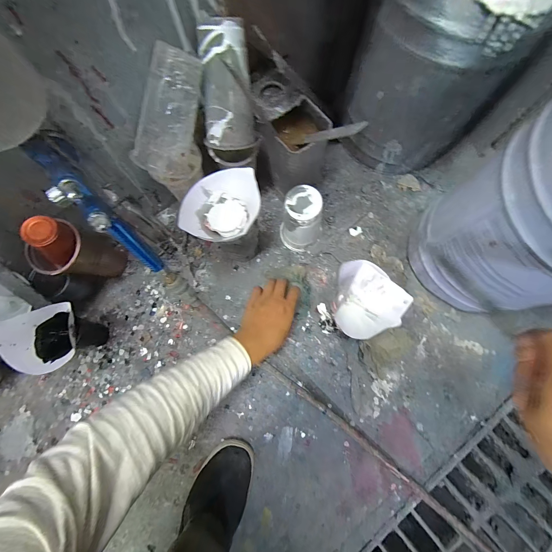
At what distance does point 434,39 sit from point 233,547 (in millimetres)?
863

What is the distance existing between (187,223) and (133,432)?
0.904 feet

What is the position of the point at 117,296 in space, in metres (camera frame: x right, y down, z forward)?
(-0.342, 0.044, 0.581)

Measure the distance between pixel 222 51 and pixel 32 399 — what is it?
27.86 inches

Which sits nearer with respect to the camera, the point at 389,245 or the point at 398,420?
the point at 398,420

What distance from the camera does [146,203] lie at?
565 mm

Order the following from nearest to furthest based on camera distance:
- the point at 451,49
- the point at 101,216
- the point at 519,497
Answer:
the point at 101,216
the point at 451,49
the point at 519,497

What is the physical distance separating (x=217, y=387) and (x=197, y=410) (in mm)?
35

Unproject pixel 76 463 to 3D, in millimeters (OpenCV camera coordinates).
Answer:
(-182, 171, 245)

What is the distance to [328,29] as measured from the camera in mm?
558

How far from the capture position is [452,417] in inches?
20.79

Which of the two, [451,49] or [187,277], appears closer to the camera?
[451,49]

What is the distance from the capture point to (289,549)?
48.7 centimetres

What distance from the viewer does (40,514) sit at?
0.686 ft

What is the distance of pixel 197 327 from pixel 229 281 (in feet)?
0.381

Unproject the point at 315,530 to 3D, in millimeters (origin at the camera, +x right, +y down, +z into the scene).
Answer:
(72, 464, 492)

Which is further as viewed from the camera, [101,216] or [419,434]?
[419,434]

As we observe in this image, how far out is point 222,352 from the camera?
14.56 inches

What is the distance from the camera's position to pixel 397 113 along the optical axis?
0.479m

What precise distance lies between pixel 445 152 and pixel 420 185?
0.322 ft

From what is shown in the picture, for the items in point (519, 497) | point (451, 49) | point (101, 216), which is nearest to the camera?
point (101, 216)

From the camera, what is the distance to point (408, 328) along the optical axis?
55.7cm

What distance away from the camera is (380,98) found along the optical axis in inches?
18.67
